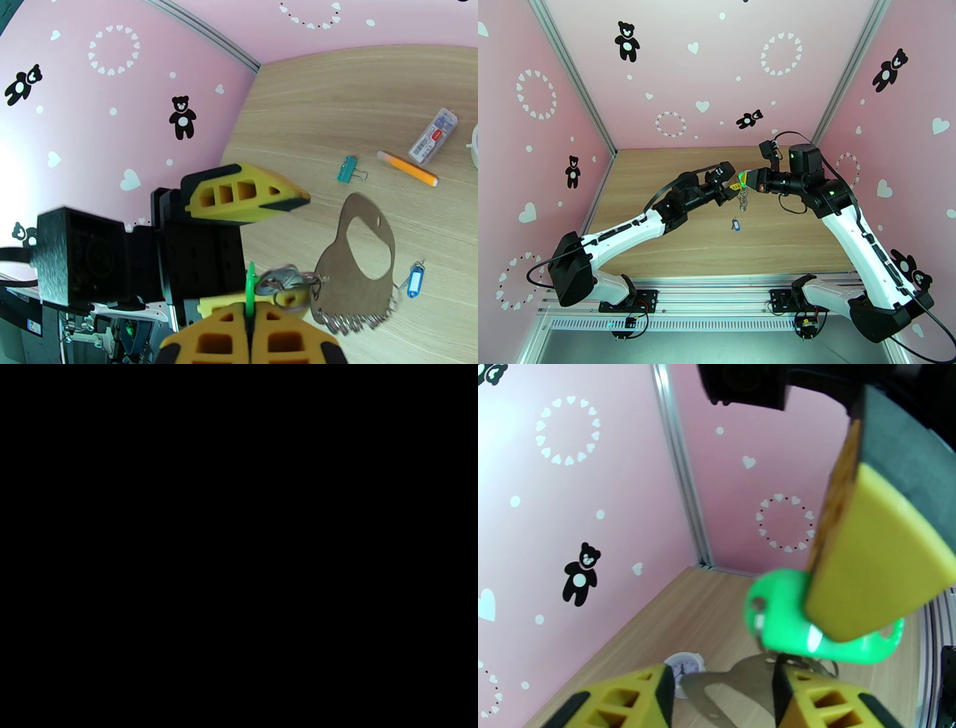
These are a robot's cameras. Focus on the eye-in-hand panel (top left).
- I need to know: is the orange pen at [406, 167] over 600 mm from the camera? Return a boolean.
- False
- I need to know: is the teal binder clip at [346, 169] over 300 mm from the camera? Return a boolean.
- True
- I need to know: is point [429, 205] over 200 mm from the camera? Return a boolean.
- True
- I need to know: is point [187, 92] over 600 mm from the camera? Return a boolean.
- True
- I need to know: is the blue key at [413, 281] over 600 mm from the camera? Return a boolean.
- False
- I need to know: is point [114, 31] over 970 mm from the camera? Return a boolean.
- False
